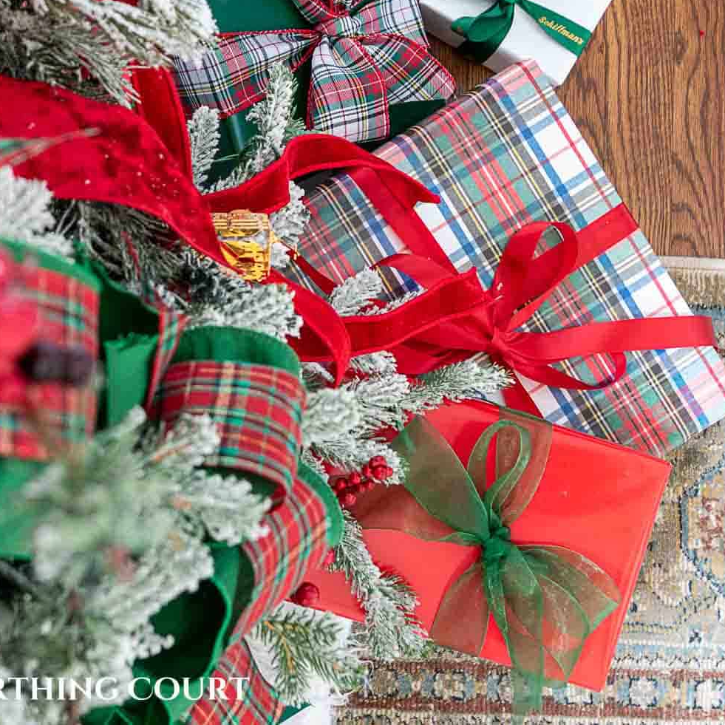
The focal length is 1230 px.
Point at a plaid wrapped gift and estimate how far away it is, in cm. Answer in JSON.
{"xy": [493, 205], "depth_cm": 102.6}
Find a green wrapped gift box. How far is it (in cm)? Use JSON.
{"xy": [271, 1], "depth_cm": 104.5}
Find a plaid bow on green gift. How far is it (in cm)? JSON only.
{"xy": [335, 15], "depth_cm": 103.9}
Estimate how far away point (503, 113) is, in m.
1.029
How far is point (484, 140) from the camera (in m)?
1.027
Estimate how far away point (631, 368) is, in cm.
102.3
